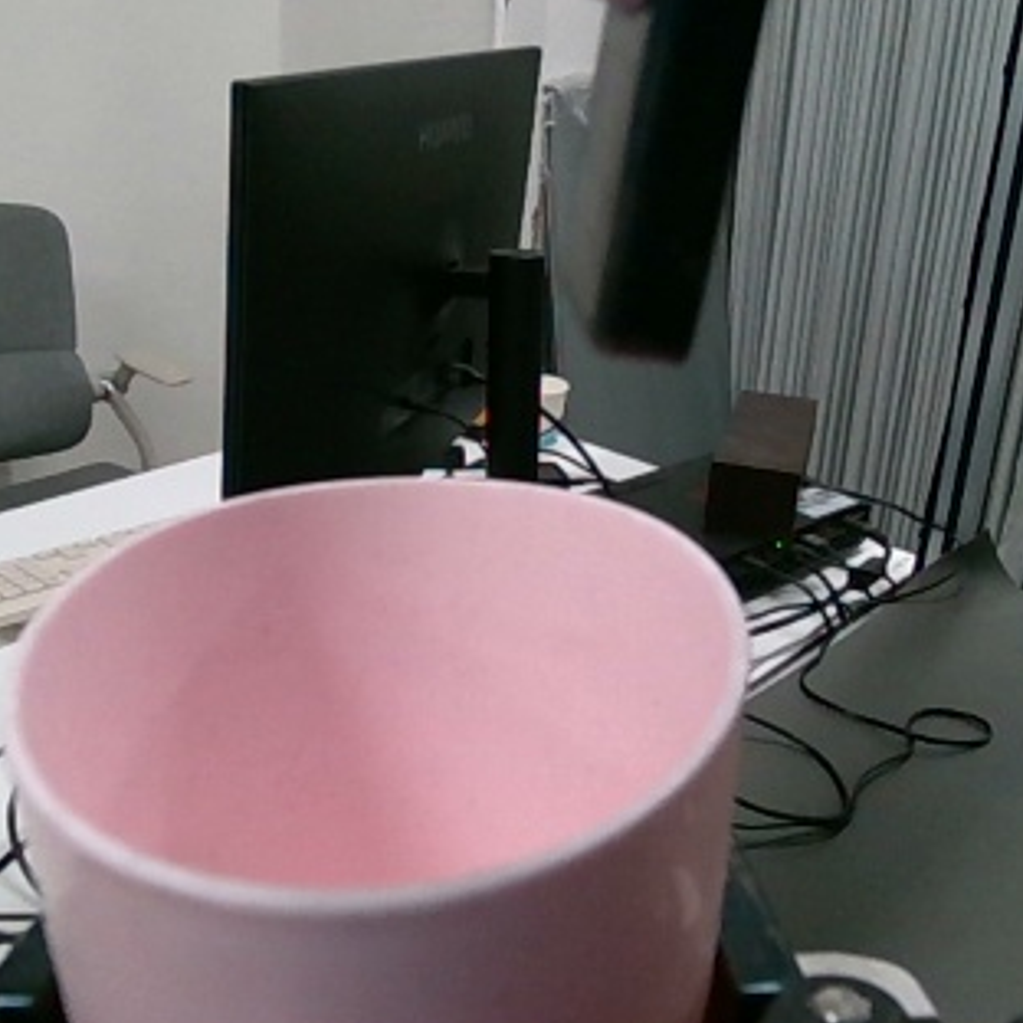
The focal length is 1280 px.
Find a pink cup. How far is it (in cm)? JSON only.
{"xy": [372, 752], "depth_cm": 15.3}
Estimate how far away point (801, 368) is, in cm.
258.4
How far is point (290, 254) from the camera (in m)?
0.74
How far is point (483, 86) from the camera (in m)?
0.99
